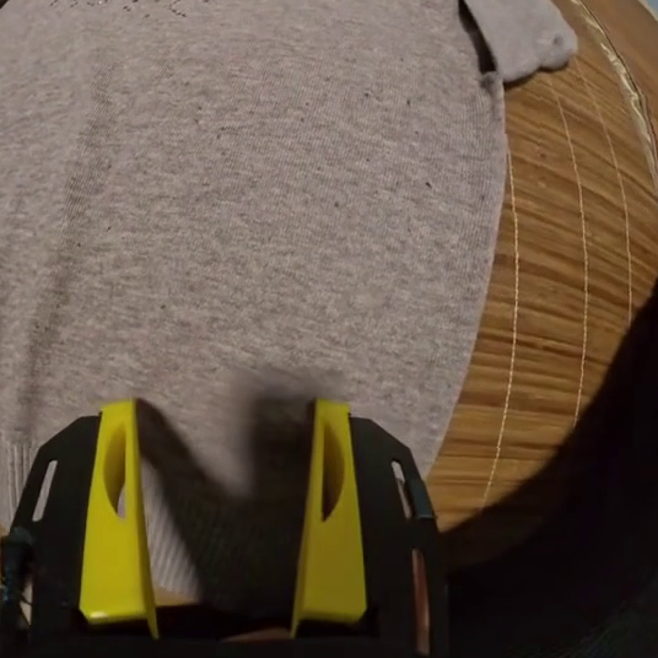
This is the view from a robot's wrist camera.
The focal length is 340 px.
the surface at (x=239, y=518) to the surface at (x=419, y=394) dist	133 millimetres
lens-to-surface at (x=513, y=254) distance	218 millimetres
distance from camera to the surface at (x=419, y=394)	203 millimetres
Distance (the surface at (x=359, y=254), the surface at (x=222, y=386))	107 millimetres
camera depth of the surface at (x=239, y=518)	184 millimetres
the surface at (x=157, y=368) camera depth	178 millimetres
